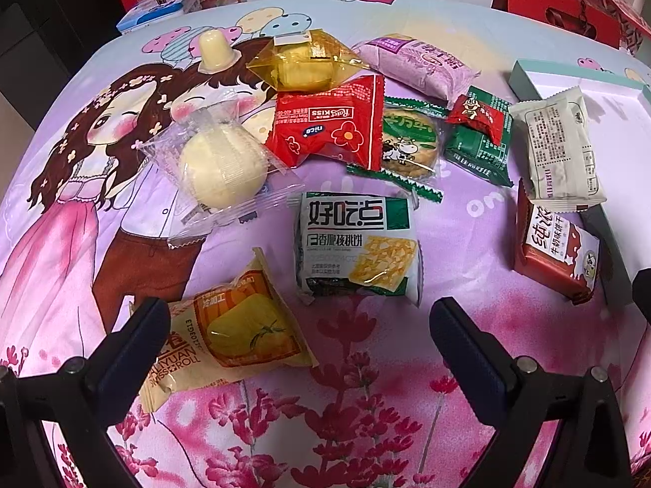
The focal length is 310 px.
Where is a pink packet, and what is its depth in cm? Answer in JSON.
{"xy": [420, 65], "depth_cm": 20.4}
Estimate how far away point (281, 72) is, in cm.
19.2
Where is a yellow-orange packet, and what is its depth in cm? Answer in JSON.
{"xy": [234, 331], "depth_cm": 13.3}
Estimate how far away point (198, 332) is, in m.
0.132
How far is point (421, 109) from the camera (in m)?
0.203
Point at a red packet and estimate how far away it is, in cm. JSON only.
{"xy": [339, 124], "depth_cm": 17.6}
